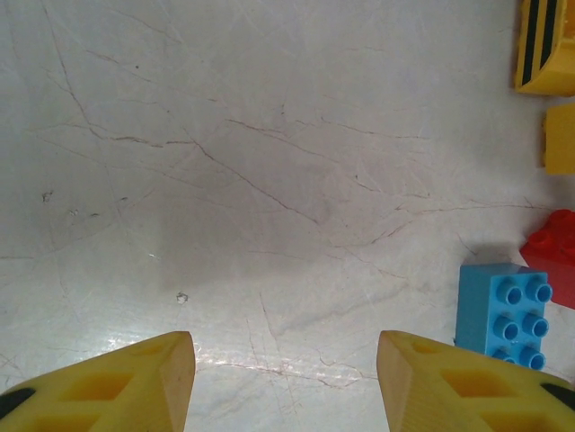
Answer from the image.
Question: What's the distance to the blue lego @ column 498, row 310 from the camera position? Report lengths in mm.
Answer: 155

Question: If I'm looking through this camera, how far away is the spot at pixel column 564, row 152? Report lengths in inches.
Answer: 6.3

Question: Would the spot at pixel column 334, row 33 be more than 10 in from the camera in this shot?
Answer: nope

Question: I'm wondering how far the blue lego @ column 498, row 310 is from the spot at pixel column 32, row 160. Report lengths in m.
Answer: 0.195

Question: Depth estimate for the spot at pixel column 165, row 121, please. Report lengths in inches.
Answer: 5.2

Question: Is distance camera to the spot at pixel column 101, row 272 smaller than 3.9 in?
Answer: nope

